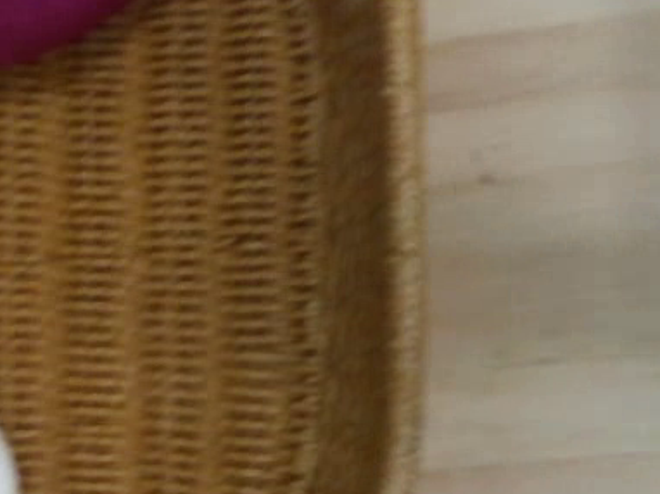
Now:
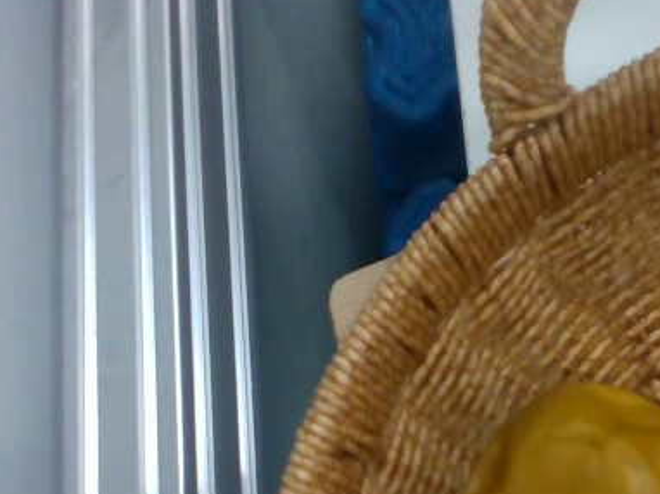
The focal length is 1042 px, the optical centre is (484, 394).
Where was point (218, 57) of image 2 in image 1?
out of view
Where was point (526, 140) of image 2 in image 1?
out of view
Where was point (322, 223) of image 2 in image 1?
out of view
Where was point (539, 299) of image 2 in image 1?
out of view
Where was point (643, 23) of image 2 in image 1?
out of view
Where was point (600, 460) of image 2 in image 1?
out of view
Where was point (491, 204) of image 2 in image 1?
out of view
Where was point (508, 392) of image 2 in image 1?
out of view
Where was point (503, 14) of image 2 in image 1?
out of view
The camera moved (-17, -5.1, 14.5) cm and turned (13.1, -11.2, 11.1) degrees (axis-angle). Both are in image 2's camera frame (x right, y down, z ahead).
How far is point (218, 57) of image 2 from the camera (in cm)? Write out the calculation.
Match in image 1: out of view, so can't triangulate
Depth by eye ~ 47.1 cm
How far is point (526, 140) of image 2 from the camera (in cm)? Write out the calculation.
Match in image 1: out of view, so can't triangulate
Depth by eye ~ 23.2 cm
